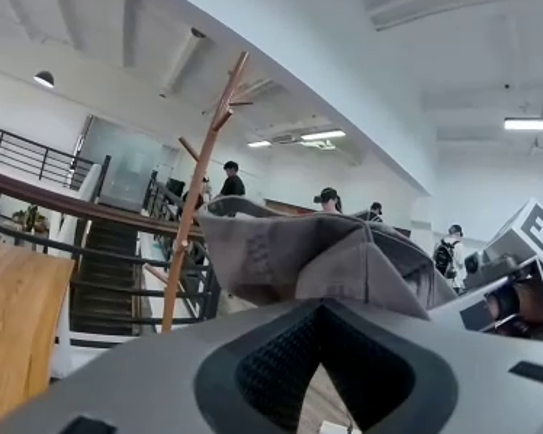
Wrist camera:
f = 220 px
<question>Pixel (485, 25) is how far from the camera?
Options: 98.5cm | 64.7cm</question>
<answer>98.5cm</answer>
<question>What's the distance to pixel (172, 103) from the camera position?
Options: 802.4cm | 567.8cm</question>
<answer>567.8cm</answer>
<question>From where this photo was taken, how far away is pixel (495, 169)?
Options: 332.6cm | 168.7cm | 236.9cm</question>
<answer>236.9cm</answer>
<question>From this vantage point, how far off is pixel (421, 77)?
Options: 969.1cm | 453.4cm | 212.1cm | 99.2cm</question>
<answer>212.1cm</answer>
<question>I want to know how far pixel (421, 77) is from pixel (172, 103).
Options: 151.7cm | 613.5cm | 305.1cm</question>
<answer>613.5cm</answer>
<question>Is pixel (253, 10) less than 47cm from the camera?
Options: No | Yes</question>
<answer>No</answer>
